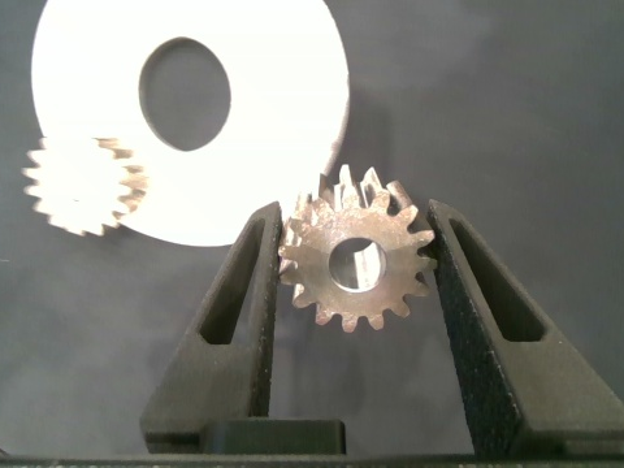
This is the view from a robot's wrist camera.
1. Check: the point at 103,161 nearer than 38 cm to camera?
Yes.
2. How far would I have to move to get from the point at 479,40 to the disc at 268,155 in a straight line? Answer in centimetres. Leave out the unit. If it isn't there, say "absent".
10
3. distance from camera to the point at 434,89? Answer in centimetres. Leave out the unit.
18
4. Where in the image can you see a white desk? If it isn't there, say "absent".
absent
